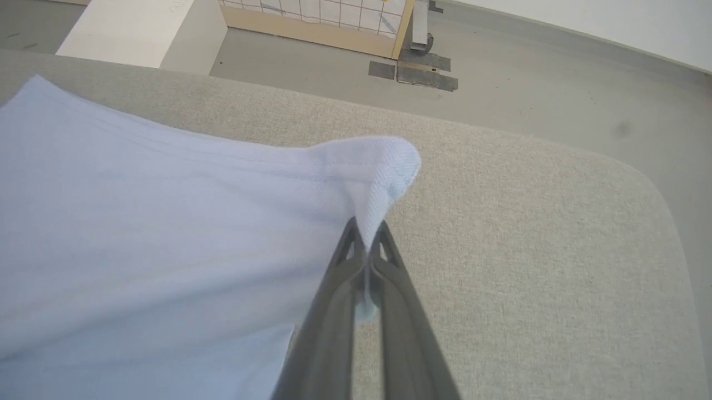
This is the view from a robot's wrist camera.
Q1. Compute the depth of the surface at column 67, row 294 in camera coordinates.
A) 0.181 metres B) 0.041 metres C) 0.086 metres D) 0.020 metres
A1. A)

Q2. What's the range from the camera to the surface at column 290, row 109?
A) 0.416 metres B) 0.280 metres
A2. B)

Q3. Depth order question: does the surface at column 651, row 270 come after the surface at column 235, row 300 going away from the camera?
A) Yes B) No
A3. A)

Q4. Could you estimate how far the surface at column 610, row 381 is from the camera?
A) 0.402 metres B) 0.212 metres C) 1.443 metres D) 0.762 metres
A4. B)

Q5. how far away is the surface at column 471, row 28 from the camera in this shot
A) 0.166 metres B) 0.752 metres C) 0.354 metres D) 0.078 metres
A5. B)

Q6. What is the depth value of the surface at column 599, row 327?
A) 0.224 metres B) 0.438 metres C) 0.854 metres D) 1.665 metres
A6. A)

